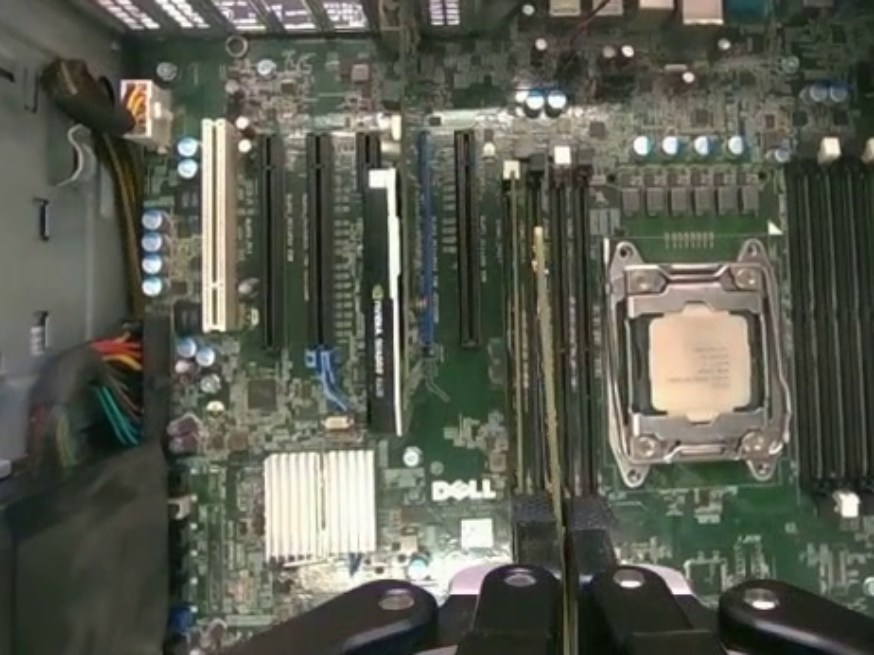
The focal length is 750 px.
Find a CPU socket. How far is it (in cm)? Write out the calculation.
Location: (697, 387)
Opposite edges: (690, 263), (702, 461)
Size in pixels = sqrt((702 - 690)**2 + (461 - 263)**2) = 198 px
Real size ~ 8.3 cm
Depth = focal length * real size / size in pixels = 750 * 8.3 / 198 = 31.4 cm
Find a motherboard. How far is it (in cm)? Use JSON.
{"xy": [483, 220], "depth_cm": 32.1}
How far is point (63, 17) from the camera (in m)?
0.265
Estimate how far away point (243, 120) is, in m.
0.306
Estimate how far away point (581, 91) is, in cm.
32.6
